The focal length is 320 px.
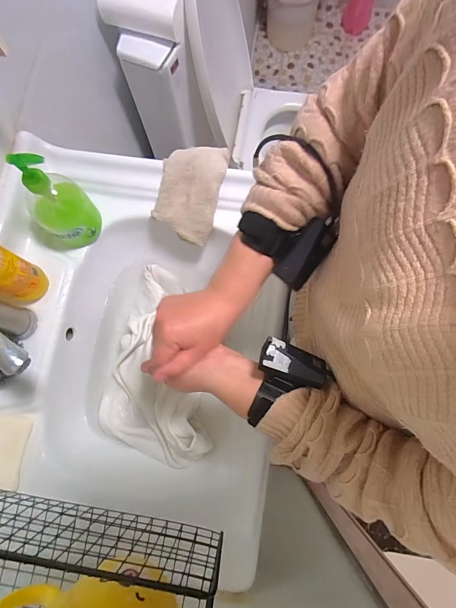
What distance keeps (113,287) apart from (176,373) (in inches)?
13.48

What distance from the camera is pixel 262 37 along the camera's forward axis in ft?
5.776

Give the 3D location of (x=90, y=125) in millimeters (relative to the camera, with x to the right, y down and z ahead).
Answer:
(-331, -425, 838)

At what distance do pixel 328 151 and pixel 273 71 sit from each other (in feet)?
5.666

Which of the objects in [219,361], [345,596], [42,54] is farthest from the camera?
[42,54]

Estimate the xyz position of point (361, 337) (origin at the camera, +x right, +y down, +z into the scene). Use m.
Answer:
(0.097, 0.026, 0.222)

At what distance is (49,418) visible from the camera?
0.496 metres

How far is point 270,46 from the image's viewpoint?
1.725 metres

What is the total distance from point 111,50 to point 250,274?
0.745 m

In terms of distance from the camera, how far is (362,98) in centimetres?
26.5

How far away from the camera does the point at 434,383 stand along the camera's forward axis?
170 millimetres

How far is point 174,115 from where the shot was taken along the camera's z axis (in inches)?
34.21

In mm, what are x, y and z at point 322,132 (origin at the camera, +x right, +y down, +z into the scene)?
(85, -148, 294)

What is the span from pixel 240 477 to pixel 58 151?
1.988ft

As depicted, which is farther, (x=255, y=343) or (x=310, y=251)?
(x=255, y=343)

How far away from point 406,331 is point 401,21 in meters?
0.210

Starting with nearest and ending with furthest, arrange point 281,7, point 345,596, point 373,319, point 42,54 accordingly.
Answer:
point 373,319
point 345,596
point 42,54
point 281,7

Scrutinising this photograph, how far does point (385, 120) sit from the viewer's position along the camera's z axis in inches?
8.60

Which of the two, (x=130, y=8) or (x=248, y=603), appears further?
(x=130, y=8)

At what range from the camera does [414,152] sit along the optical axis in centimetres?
18.5

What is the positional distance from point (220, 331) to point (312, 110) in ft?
0.753

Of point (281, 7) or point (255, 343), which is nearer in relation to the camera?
point (255, 343)

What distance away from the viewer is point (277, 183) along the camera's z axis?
32.0 centimetres
